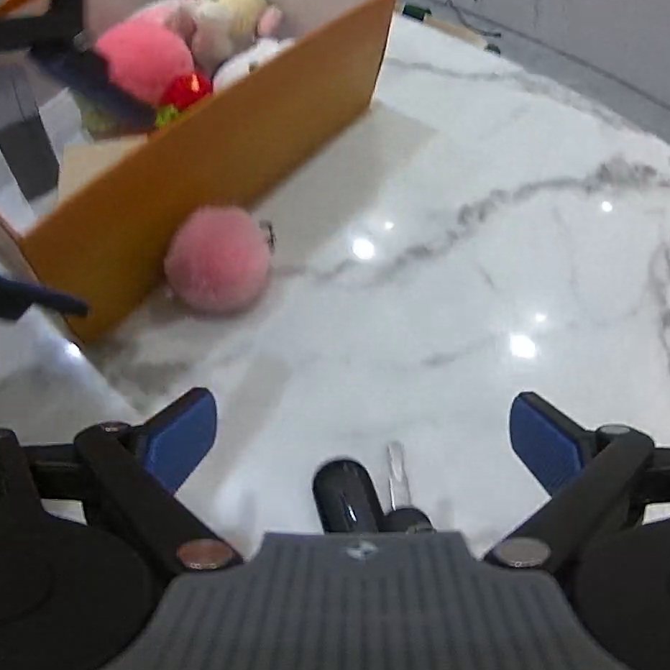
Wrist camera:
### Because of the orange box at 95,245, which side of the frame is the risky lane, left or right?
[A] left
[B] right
[A]

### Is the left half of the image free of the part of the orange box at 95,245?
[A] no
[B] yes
[A]

